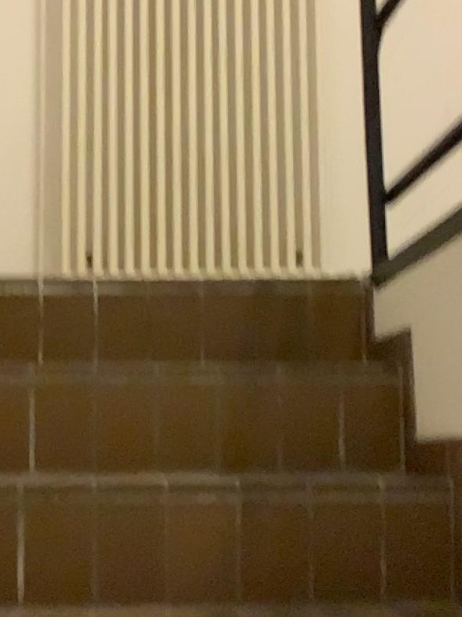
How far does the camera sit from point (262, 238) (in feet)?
11.4

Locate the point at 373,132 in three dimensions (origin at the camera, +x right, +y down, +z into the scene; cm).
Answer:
(28, -35, 247)

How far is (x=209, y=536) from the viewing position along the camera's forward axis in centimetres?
178

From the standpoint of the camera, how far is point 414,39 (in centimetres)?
339

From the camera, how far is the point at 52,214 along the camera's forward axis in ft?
11.6

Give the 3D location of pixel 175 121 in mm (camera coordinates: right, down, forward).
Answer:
(-160, -537, 3526)

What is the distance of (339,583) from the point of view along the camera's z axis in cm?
178

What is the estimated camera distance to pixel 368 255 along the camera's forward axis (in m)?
2.43

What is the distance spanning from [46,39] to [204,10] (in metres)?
0.47

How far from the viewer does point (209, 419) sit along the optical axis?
2072 mm

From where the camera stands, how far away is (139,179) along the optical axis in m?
3.52

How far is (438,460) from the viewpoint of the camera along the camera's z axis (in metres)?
1.86

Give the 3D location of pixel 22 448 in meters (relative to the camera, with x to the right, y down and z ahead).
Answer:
(-0.34, 0.23, 2.02)
